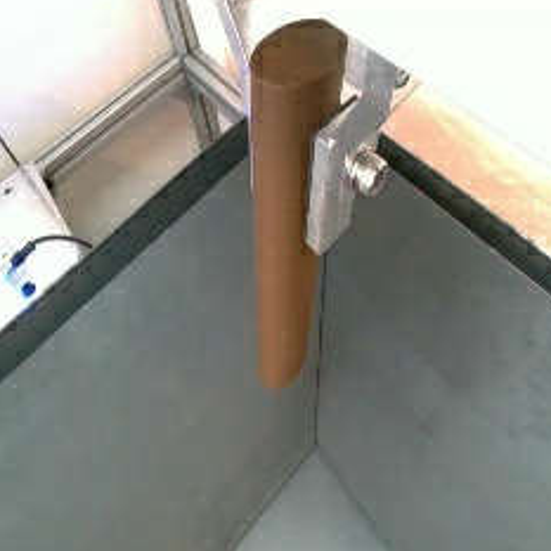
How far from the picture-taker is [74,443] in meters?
0.275

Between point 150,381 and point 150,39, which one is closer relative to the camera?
point 150,381

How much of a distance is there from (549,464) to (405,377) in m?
0.102

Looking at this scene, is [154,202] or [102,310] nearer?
[102,310]

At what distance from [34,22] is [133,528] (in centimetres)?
64.1

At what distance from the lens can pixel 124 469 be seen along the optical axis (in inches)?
11.44

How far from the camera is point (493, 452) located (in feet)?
0.872

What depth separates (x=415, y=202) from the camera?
0.299 meters

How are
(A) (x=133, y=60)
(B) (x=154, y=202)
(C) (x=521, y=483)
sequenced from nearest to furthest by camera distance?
(C) (x=521, y=483) → (B) (x=154, y=202) → (A) (x=133, y=60)

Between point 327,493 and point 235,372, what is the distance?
0.416 ft

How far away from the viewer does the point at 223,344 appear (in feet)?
1.037

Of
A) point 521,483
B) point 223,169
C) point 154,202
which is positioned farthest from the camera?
point 223,169

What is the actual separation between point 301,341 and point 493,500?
0.185 meters

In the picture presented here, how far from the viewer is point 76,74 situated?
0.686 m

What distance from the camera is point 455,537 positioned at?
28.3 cm

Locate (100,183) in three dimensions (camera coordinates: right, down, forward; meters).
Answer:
(-0.326, -0.129, 0.686)

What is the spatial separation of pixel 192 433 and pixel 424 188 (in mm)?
248

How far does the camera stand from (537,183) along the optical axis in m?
0.317

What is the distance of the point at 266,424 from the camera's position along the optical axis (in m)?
0.337

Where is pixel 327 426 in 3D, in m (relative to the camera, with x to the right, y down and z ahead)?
(0.050, 0.109, 0.353)

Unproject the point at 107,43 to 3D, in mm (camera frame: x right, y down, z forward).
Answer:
(-316, -327, 691)

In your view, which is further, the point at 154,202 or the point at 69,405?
the point at 154,202

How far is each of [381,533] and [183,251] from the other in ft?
0.816
